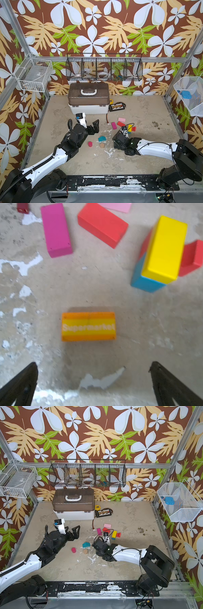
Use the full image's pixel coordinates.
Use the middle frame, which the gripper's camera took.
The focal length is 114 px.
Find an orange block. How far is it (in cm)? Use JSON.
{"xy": [88, 326], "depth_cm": 12.1}
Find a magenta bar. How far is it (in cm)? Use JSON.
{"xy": [57, 229], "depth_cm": 13.9}
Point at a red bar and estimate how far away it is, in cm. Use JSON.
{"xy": [102, 224], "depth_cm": 14.2}
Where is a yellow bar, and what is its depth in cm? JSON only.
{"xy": [165, 248], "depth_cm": 10.7}
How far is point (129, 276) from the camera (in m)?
0.148
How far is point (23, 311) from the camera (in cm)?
13.6
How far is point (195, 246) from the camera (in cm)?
12.6
